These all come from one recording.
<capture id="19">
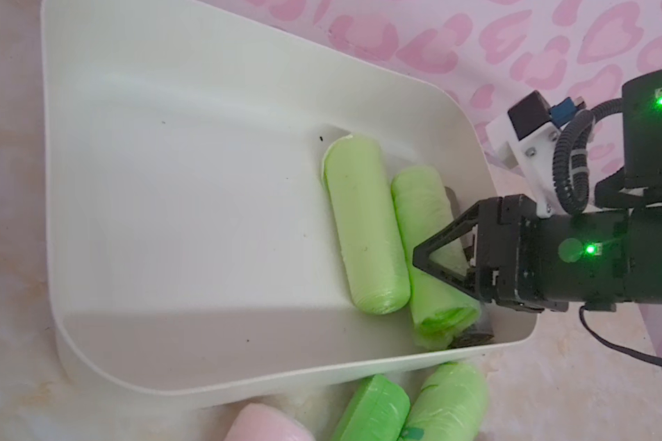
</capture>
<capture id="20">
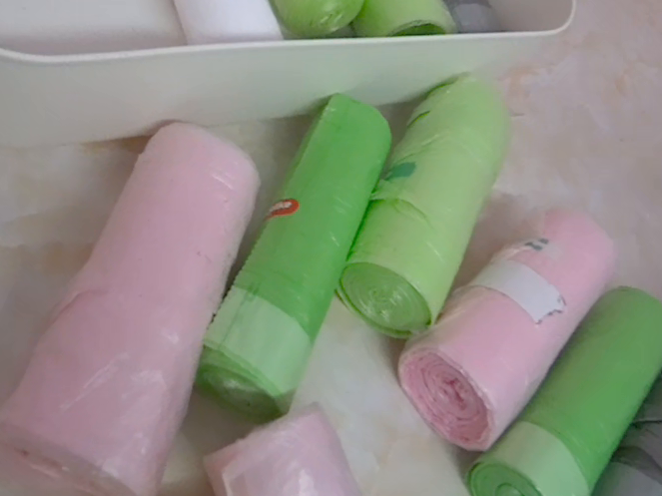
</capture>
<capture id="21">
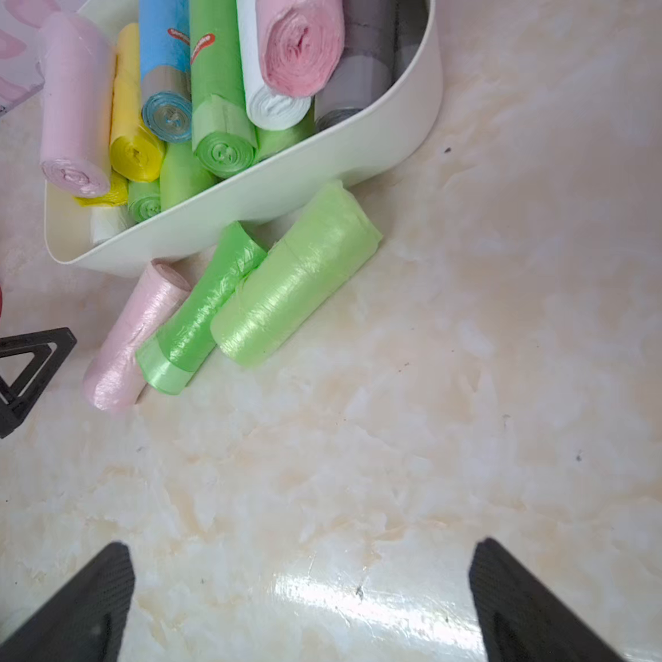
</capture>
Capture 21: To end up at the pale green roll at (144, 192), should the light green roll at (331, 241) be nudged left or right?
left
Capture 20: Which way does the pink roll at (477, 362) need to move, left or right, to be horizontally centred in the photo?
left
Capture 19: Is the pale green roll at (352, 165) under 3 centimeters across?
no
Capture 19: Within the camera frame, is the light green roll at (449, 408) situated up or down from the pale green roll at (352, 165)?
down
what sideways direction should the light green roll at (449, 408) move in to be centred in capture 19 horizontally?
left
